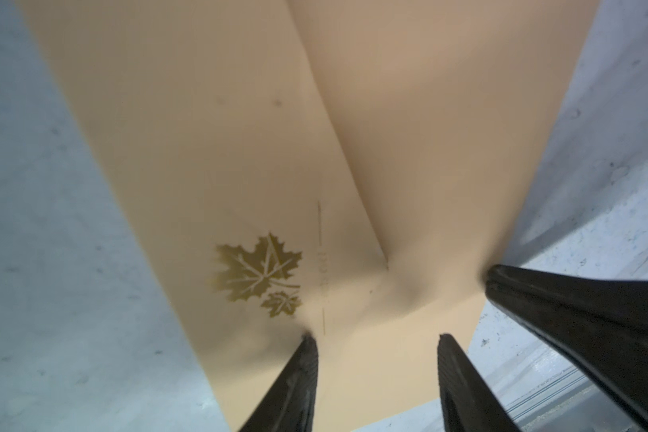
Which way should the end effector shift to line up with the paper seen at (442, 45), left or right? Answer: right
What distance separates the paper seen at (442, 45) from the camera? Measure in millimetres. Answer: approx. 59 mm
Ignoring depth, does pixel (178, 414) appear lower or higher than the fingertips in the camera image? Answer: lower
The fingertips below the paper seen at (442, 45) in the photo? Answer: yes
